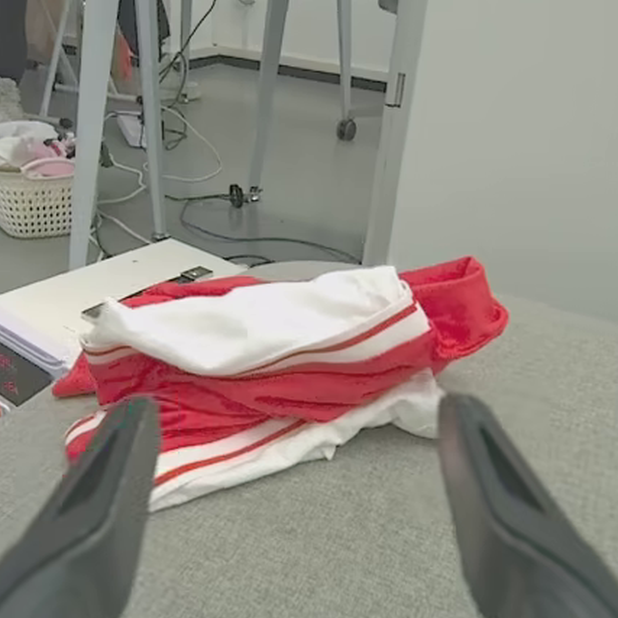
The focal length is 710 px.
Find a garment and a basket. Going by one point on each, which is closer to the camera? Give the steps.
Garment: at (280, 366), depth: about 30.3 cm
Basket: at (29, 203), depth: about 137.1 cm
Compare the depths: 30.3 < 137.1
Answer: garment
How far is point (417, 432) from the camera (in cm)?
33.4
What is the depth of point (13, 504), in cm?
30.3
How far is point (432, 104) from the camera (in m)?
0.709
